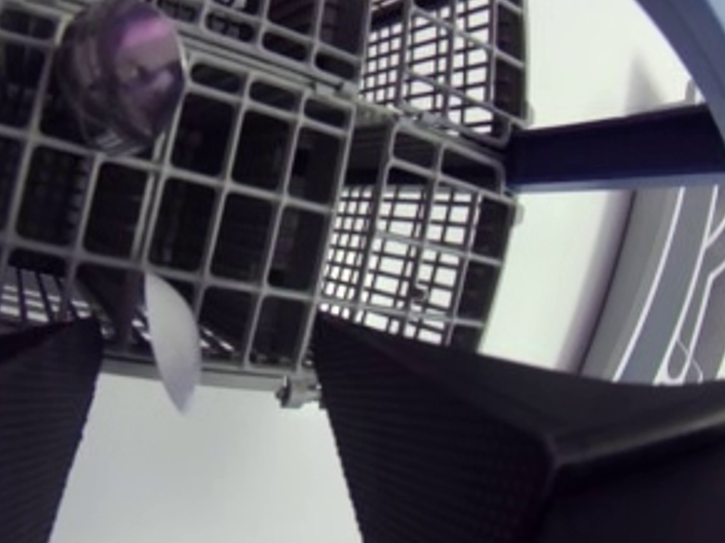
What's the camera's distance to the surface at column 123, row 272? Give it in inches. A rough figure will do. 4
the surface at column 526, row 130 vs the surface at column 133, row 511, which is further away surface at column 133, row 511
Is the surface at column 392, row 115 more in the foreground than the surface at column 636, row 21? Yes.
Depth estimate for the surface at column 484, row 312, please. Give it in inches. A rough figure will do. 7
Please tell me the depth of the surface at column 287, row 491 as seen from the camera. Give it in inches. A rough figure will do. 11
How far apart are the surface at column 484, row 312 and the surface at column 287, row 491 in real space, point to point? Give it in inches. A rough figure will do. 7
